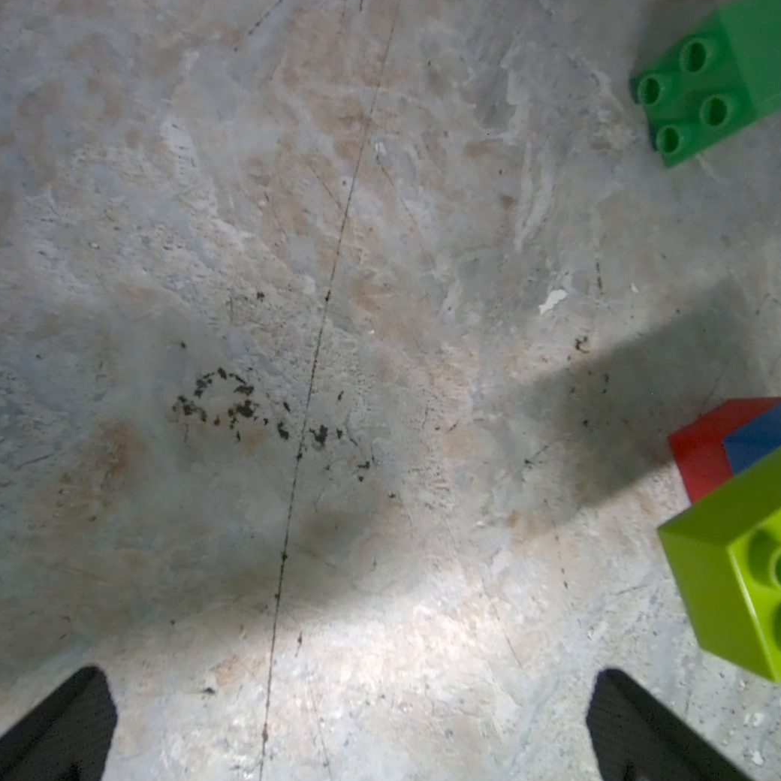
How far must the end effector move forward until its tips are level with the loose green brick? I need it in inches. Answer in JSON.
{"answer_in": 4.4}
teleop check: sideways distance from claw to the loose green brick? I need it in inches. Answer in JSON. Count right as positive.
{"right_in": 4.5}
